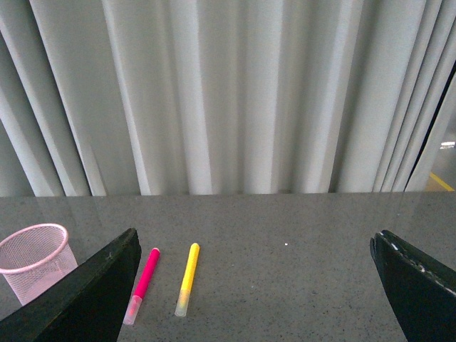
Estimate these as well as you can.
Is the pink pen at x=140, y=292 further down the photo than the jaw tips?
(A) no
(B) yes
B
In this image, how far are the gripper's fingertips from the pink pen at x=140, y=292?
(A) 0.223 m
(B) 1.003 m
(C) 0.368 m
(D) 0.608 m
C
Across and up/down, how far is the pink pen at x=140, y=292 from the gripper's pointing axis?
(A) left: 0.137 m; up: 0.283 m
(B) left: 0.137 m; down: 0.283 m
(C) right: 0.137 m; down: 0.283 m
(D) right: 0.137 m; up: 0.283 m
B
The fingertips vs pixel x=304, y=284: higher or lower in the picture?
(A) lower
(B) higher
B
